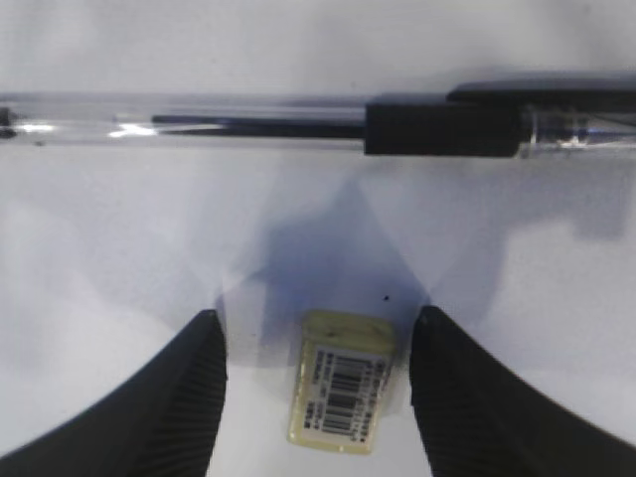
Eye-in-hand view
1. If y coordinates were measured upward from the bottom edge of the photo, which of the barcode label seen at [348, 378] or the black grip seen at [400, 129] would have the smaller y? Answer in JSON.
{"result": "the barcode label"}
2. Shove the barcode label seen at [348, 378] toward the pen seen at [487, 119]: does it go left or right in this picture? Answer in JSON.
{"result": "right"}
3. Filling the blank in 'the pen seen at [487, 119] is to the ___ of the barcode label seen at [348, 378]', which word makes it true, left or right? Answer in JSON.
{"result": "right"}
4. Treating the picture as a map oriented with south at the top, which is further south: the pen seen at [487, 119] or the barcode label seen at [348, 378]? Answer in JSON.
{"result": "the pen"}
